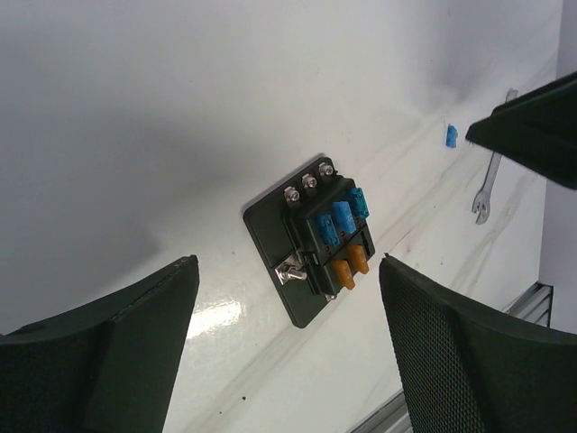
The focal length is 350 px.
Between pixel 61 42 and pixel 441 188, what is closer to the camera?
pixel 61 42

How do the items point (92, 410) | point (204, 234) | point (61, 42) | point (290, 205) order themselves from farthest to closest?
1. point (290, 205)
2. point (204, 234)
3. point (61, 42)
4. point (92, 410)

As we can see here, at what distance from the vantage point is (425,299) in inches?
3.92

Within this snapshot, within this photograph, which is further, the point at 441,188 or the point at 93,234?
the point at 441,188

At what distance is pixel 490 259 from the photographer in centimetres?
40.6

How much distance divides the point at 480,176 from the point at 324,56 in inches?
9.78

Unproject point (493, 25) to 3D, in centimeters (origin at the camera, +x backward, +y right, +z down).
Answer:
(-34.9, 20.5, -19.2)

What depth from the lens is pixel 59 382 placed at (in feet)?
0.21

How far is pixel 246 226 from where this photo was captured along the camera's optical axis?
0.577ft

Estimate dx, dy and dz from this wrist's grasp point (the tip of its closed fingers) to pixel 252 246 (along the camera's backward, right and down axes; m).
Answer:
(-0.031, -0.012, -0.003)

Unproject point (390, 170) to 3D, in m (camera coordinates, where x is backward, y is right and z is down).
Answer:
(-0.255, 0.074, -0.035)

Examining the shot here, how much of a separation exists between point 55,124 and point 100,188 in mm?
26

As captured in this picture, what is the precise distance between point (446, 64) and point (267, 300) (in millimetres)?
249

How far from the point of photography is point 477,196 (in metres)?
0.36

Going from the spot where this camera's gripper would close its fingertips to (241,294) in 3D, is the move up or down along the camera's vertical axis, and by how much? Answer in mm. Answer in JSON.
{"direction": "down", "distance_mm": 21}

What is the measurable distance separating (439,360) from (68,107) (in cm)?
14.0

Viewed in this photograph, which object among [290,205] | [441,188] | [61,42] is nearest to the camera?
[61,42]

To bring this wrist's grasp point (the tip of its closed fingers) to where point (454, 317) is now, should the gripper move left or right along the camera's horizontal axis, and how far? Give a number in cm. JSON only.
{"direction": "right", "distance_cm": 4.6}

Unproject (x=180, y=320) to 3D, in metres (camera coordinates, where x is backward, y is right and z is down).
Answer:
(-0.129, -0.039, 0.038)

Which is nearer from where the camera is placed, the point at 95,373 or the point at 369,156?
the point at 95,373

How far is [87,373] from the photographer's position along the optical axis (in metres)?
0.07

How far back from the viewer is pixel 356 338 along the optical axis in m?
0.25

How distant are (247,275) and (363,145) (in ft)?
0.38

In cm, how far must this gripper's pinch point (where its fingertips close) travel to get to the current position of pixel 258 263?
3.6

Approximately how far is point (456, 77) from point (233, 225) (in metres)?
0.26

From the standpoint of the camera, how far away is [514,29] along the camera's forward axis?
38.5 centimetres

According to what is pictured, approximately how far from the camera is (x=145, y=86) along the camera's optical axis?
0.14 metres
